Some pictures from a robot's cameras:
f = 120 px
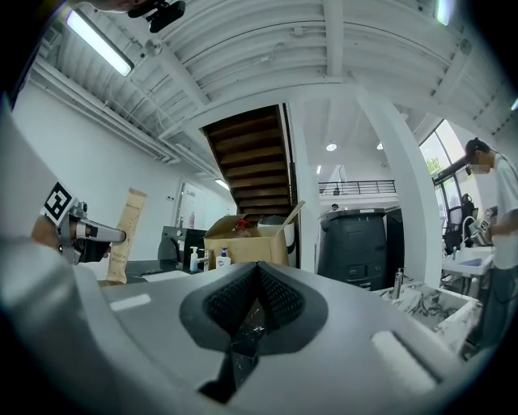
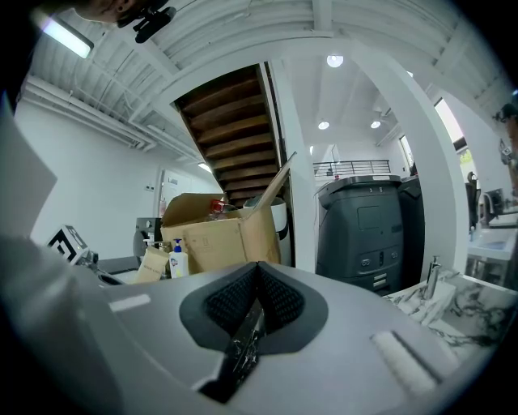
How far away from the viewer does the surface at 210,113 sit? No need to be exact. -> 142 centimetres
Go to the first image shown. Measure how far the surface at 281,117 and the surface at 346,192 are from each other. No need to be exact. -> 551 centimetres
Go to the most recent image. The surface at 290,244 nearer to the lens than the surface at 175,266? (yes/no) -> No
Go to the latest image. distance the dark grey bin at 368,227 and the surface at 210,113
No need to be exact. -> 212 centimetres
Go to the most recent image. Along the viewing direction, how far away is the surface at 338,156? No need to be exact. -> 505 centimetres
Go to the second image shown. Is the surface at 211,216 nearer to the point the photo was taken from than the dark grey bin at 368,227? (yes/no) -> No
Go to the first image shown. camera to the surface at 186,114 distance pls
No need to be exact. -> 152 centimetres
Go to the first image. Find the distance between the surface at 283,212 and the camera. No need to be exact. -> 267 centimetres
